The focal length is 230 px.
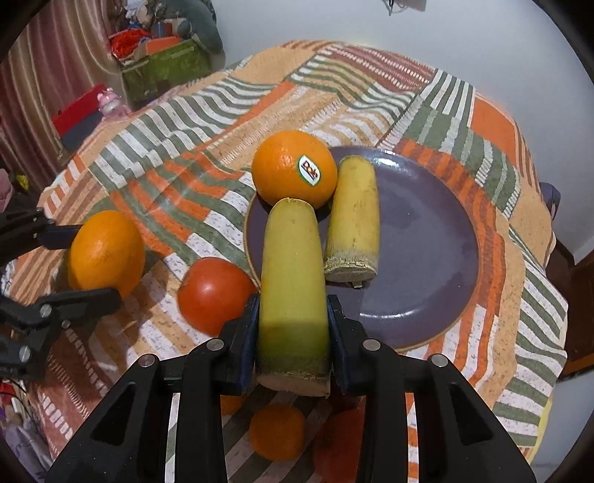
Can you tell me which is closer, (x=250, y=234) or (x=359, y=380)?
(x=359, y=380)

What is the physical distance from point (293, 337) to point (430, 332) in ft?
0.32

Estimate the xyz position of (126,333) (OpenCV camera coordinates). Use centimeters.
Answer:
(-12.1, 6.4, 12.8)

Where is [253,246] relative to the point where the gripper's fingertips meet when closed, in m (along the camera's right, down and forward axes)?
(-0.027, -0.036, 0.031)

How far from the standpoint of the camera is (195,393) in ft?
0.17

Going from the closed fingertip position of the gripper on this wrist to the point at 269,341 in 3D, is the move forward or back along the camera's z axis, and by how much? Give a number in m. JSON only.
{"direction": "back", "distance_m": 0.042}

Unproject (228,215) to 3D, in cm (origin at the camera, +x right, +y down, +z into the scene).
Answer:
(-5.1, -2.5, 18.2)

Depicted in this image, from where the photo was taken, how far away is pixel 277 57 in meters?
0.32

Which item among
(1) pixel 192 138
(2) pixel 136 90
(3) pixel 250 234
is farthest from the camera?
(2) pixel 136 90

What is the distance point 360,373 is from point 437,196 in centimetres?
18.5

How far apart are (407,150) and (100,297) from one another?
1.050ft

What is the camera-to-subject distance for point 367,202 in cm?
15.0

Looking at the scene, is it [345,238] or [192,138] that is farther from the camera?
[192,138]

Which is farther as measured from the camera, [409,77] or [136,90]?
[136,90]

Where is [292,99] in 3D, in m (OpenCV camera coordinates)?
(0.003, -0.207, 0.277)

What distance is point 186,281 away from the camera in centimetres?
12.6

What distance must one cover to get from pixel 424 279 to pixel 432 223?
0.182 feet

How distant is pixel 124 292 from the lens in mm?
109

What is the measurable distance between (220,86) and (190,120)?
100mm

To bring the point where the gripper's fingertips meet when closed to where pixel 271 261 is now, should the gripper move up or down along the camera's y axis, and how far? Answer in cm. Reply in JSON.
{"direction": "up", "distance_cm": 2.9}

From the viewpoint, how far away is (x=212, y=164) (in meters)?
0.23

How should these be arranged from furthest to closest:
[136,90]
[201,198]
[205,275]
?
[136,90]
[201,198]
[205,275]

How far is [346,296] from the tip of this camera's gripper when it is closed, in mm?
41

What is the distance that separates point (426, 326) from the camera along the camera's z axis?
12.4 centimetres

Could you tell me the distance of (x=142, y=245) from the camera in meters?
0.12

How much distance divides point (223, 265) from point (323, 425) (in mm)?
109

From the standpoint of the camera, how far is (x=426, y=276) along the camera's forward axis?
0.15 meters
